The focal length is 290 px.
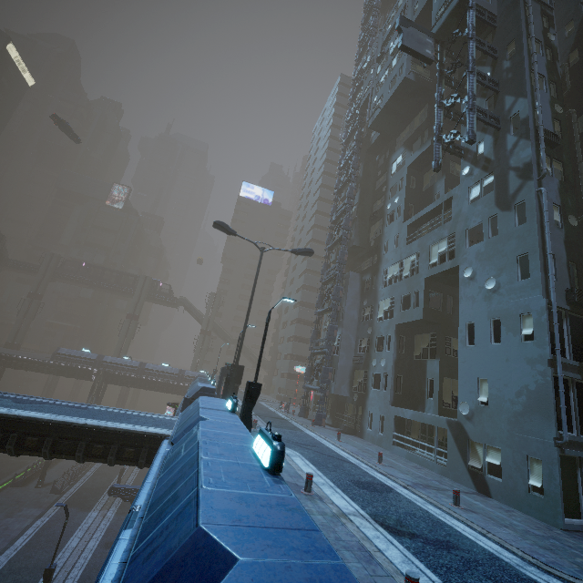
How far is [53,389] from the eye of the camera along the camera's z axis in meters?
60.1

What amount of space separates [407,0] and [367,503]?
134 ft

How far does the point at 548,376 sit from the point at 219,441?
1348 centimetres

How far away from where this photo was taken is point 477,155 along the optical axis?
18.8 m

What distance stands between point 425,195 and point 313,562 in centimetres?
2821

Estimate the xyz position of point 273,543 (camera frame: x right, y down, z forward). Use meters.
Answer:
(-0.15, 2.19, 2.53)

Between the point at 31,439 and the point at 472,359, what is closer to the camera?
the point at 31,439

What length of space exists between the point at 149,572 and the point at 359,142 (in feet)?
128

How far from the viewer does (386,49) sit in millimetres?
31469

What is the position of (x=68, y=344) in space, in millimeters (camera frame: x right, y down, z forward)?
(-48996, 11723, 64125)

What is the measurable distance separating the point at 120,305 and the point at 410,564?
78.6 meters

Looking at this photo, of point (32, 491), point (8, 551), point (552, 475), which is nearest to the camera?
point (552, 475)

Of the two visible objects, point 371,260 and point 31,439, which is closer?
point 31,439

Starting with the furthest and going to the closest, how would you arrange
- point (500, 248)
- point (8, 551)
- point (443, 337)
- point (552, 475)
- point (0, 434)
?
point (8, 551)
point (443, 337)
point (500, 248)
point (0, 434)
point (552, 475)

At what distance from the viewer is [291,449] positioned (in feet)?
49.8

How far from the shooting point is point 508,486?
1232 cm

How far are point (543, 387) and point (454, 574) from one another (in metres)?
9.13

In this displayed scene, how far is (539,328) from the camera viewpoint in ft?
41.8

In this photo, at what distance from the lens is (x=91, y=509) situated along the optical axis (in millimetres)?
28859

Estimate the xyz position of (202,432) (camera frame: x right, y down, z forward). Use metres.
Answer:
(-1.88, 2.98, 6.18)

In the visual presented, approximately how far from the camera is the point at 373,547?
22.4 feet

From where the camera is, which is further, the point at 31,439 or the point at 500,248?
the point at 500,248

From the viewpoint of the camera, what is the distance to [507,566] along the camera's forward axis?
283 inches
